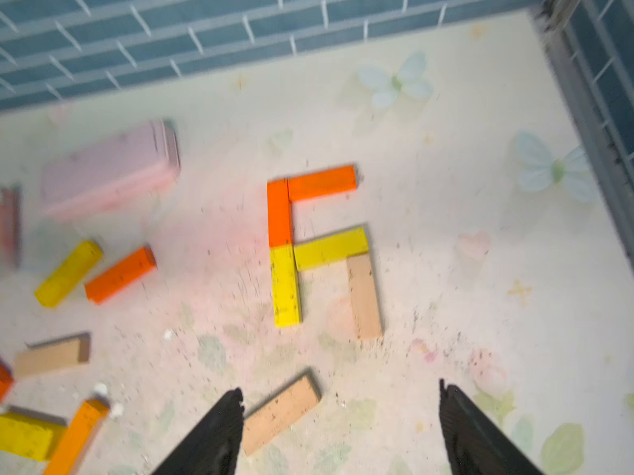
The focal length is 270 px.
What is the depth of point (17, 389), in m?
0.348
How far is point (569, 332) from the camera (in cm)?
28.6
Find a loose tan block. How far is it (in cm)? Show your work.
Pixel: (279, 414)
Edges: (268, 397), (289, 425)
Span in pixels = √((289 - 268)² + (425 - 397)²) = 35 px
Real span ≈ 3.7 cm
Depth = focal length · real span / span in pixels = 270 · 3.7 / 35 = 28.5 cm
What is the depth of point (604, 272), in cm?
29.9
